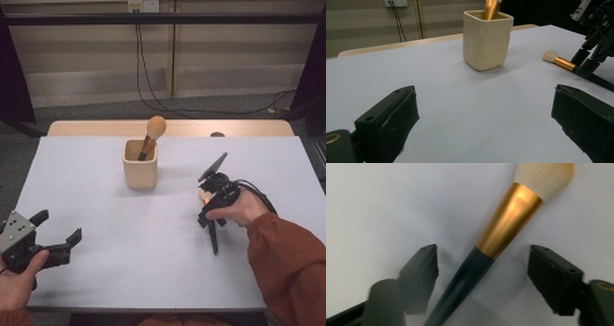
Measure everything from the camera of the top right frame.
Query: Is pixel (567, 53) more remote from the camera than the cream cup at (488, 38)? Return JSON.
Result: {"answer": true}
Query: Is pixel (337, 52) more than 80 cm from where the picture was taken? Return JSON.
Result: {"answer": true}
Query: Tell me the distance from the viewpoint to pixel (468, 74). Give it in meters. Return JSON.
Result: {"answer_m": 0.312}
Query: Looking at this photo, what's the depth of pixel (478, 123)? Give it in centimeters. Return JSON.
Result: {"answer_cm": 21.2}
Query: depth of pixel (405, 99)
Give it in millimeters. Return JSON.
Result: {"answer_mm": 78}
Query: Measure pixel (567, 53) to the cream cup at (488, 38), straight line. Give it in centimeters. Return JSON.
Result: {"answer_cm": 28.7}
